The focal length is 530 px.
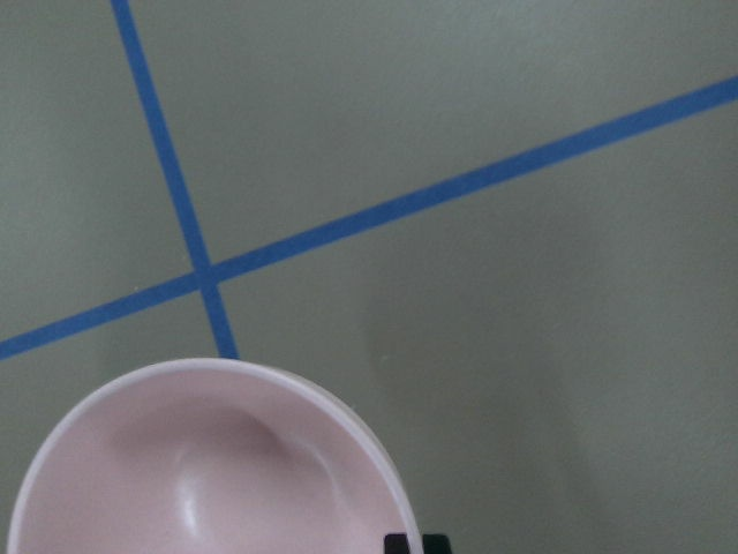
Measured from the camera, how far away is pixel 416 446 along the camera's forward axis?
9.60 inches

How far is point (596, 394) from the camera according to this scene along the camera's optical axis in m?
0.23

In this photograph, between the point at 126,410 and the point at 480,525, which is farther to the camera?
the point at 480,525

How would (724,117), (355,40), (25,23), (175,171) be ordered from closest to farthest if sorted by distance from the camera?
(724,117) → (355,40) → (175,171) → (25,23)

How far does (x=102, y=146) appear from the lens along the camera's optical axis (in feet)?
0.93

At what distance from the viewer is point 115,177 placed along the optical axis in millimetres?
282

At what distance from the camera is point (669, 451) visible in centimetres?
22.3

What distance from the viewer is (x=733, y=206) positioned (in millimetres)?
219

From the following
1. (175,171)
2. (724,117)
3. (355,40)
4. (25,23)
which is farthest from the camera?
(25,23)

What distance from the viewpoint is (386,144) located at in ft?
0.82

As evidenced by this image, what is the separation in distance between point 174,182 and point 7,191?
0.341ft

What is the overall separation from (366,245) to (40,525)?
16.2 centimetres

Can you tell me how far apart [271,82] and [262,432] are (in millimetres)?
168

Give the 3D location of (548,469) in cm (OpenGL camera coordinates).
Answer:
(7.8, -8.5, -23.2)

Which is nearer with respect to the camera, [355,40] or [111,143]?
[355,40]

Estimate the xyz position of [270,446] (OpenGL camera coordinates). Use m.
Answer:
(-0.036, -0.063, -0.196)

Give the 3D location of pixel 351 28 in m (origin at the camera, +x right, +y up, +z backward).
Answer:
(-0.009, 0.118, -0.254)

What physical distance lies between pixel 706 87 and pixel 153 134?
26.0cm

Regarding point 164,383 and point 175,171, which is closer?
point 164,383

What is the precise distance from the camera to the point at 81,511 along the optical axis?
17.5 centimetres

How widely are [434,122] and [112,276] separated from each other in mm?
183

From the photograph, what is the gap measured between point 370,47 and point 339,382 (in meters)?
0.16

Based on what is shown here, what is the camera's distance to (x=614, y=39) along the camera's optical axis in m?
0.23
